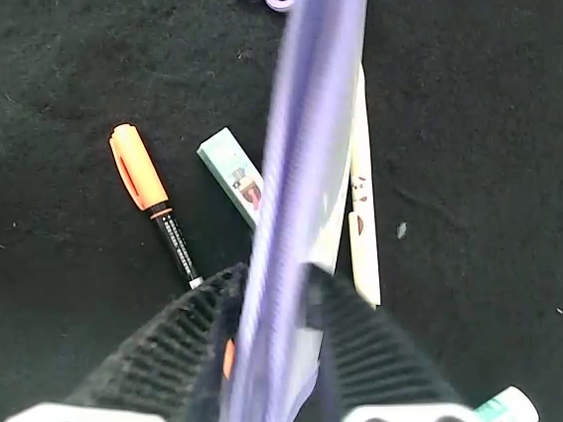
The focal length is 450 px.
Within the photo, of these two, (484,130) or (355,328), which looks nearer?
(355,328)

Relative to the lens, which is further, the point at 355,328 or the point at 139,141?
the point at 139,141

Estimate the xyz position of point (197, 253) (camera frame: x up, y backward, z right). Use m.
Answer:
(-0.022, -0.232, -0.044)

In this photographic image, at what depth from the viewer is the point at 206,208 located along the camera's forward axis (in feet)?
0.768

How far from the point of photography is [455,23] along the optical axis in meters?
0.261

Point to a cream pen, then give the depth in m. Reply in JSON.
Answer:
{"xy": [362, 222], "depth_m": 0.240}

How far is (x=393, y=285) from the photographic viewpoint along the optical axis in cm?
24.4

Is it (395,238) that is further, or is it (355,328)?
(395,238)

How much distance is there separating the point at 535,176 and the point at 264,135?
6.26 inches

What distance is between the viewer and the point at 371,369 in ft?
0.304

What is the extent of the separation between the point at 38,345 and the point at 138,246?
0.217 ft

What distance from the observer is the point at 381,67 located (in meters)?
0.253

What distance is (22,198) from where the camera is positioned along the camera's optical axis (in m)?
0.221

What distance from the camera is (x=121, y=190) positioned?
22.8 cm

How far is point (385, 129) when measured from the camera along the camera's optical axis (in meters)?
0.250

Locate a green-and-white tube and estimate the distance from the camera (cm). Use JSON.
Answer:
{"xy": [506, 412], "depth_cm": 24.7}

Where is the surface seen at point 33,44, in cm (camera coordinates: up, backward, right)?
(8.4, -22.7, -12.5)

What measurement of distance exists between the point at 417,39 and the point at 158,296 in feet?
0.660

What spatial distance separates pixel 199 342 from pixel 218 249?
134mm
